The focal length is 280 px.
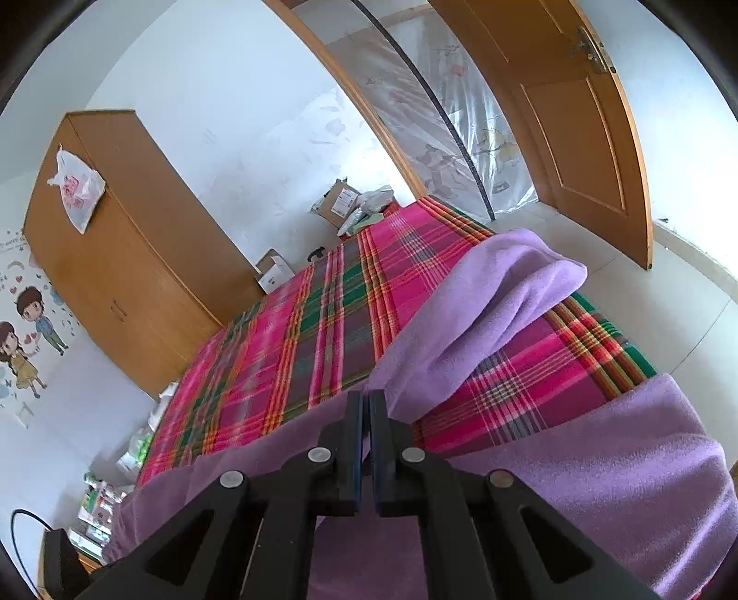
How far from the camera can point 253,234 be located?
1.442 meters

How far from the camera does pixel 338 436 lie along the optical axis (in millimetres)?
93

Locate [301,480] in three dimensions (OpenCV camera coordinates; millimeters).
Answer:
(-17, 42, 65)

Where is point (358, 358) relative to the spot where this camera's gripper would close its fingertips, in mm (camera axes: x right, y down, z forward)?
(-9, 0, 150)

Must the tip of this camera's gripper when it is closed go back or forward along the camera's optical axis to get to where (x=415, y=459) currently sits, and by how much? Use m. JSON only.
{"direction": "back", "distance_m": 0.056}

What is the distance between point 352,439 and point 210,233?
152.6cm

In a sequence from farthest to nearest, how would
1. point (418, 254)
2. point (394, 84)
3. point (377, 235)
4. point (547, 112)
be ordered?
point (394, 84)
point (547, 112)
point (377, 235)
point (418, 254)

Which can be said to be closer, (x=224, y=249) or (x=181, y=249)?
(x=181, y=249)

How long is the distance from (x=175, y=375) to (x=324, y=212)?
1.104 m

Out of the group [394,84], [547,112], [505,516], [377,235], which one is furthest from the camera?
[394,84]

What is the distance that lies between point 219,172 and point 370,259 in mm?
1305

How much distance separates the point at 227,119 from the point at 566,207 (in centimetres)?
196.9

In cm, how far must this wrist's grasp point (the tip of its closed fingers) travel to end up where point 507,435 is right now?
8.7

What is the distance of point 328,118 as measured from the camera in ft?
3.696

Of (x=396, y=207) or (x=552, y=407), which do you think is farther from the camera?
(x=396, y=207)

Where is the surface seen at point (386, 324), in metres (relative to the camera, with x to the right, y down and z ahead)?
(0.021, 0.003, 0.295)

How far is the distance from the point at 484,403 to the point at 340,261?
43.1 centimetres

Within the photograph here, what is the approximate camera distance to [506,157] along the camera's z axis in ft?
4.936

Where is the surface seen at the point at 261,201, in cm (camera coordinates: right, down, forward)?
(-55.9, -64.5, 134.3)

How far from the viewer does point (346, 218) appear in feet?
4.105

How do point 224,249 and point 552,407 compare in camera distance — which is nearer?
point 552,407

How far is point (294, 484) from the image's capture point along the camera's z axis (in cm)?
6.3

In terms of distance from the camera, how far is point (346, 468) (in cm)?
7.5

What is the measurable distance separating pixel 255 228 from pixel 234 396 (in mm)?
1290

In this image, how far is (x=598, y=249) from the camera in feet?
3.380

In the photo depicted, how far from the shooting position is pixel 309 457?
0.075 metres

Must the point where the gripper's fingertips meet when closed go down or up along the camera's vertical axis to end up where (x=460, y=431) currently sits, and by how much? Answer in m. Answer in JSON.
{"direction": "down", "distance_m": 0.032}
